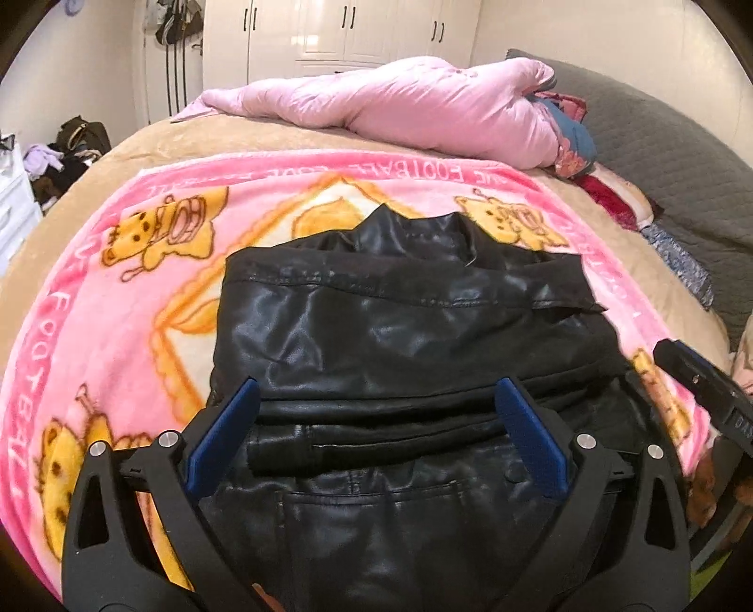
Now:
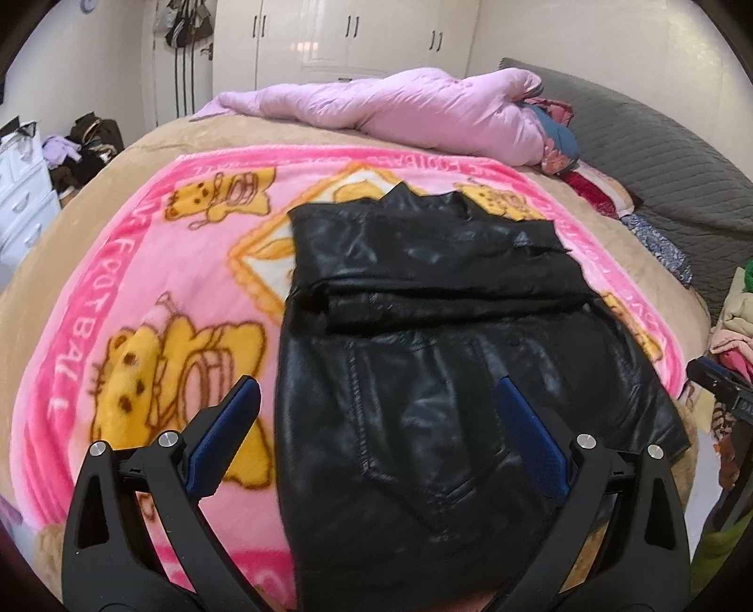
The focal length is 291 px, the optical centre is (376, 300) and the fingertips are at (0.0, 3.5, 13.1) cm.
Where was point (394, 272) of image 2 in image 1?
[347, 388]
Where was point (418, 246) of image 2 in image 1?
[392, 325]
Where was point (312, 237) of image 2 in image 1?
[239, 317]
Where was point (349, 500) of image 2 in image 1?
out of view
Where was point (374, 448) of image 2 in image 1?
out of view
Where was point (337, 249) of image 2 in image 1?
[267, 344]
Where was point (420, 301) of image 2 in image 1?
[383, 430]
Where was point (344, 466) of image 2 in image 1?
out of view
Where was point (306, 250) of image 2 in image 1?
[229, 338]
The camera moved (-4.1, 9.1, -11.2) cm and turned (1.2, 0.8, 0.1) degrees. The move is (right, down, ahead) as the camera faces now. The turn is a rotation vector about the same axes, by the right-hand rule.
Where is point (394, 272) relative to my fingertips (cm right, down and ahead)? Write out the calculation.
Match in image 1: (347, 388)
Lens distortion: small
Without the rotation = (347, 388) rotated by (-1.2, -0.8, -0.1) degrees = (343, 395)
Shift in y = 395 - 272 = 123 px
Pixels from centre = 395 - 300 = 95 px
Depth = (focal length · move down - pixels from centre · move ahead) / shift = (291 · 9.1 - 95 · (-11.2)) / 123 = (2648.1 - (-1064)) / 123 = 3712.1 / 123 = 30.2 cm
Right of the camera = (x - centre x) · depth / focal length = (394 - 376) · 30.2 / 291 = 1.9 cm
Down from the camera = (y - centre y) · depth / focal length = (272 - 300) · 30.2 / 291 = -2.9 cm
Offset = (right, down, depth) - fingertips = (1.9, -2.9, 30.2) - (0.0, 3.5, 13.1) = (1.9, -6.4, 17.1) cm
Would closing now pinch that exact spot? no
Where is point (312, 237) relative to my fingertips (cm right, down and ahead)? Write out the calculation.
Match in image 1: (239, 317)
Lens distortion: small
Without the rotation = (239, 317) rotated by (-1.2, -0.8, -0.1) degrees = (234, 324)
Shift in y = 324 - 237 = 87 px
Pixels from centre = 324 - 300 = 24 px
Depth = (focal length · move down - pixels from centre · move ahead) / shift = (291 · 9.1 - 24 · (-11.2)) / 87 = (2648.1 - (-268.8)) / 87 = 2916.9 / 87 = 33.5 cm
Right of the camera ≈ -7.6 cm
Down from the camera ≈ -7.5 cm
Offset = (right, down, depth) - fingertips = (-7.6, -7.5, 33.5) - (0.0, 3.5, 13.1) = (-7.6, -11.0, 20.4) cm
Would closing now pinch that exact spot? no
